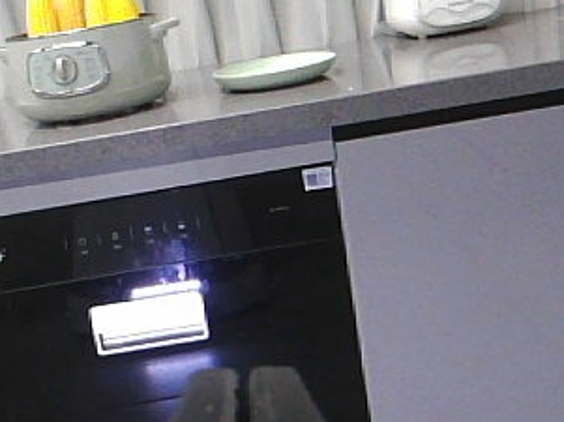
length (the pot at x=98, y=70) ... 233 millimetres
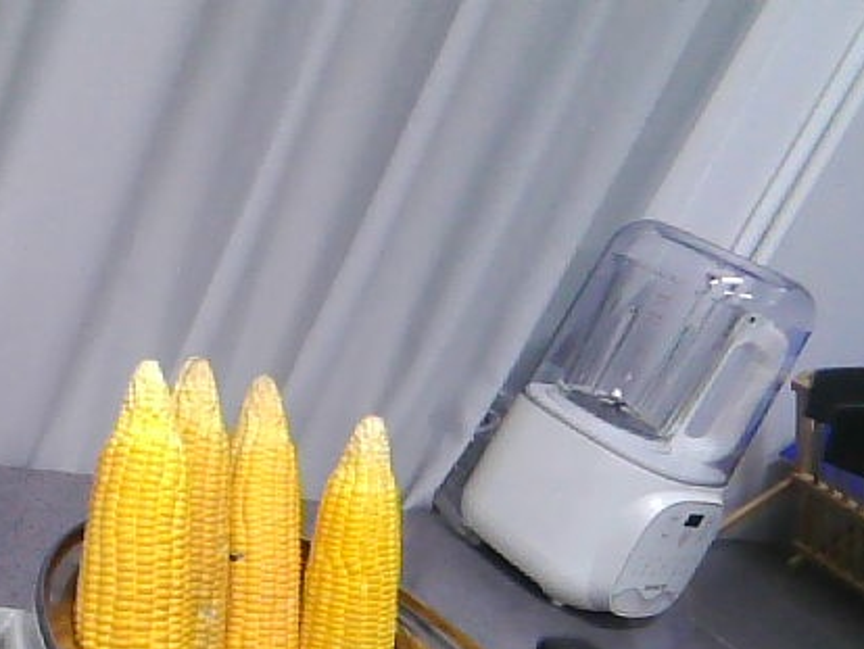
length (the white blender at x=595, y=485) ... 357 millimetres
